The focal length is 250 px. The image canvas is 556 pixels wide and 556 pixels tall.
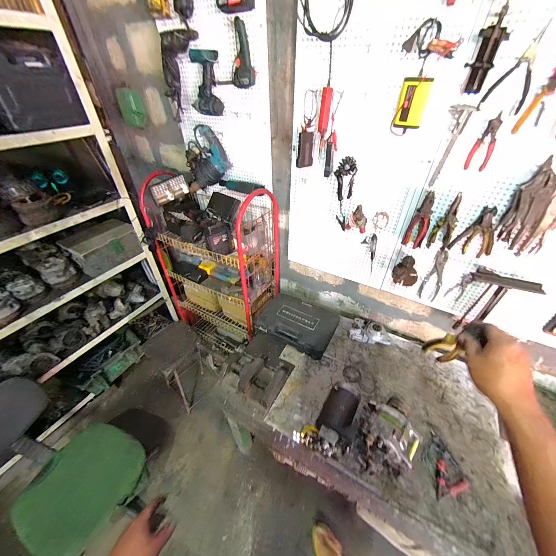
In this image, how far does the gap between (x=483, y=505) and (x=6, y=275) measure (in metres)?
2.028

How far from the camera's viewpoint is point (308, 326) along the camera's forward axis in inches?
49.47

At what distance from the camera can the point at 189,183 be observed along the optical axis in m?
1.369

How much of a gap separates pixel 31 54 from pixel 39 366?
4.077 feet

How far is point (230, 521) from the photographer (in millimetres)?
1143

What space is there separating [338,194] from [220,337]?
52.66 inches

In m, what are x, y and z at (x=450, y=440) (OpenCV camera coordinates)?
(0.653, 0.615, 0.928)

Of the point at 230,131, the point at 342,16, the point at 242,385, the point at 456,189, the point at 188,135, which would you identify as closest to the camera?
the point at 342,16

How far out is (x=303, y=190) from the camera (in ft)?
3.710

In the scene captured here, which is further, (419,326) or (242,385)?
(419,326)

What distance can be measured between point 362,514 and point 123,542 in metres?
1.136

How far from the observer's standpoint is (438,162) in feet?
2.670

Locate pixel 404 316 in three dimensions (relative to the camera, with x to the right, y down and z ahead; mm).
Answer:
(657, 199, 1278)

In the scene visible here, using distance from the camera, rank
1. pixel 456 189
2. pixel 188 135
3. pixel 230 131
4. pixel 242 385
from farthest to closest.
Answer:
1. pixel 188 135
2. pixel 230 131
3. pixel 242 385
4. pixel 456 189

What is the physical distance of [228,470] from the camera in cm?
127.2

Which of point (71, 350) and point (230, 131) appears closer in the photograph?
point (230, 131)

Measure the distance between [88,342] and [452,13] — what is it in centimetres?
191.4

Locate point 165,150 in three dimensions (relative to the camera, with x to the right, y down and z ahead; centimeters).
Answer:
(-65.4, -74.3, 146.2)

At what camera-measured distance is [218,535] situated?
110.5 centimetres

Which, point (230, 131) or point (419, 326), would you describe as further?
point (419, 326)

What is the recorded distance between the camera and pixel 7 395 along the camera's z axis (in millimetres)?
1016

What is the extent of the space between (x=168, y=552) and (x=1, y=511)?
871mm

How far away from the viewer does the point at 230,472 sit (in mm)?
1269
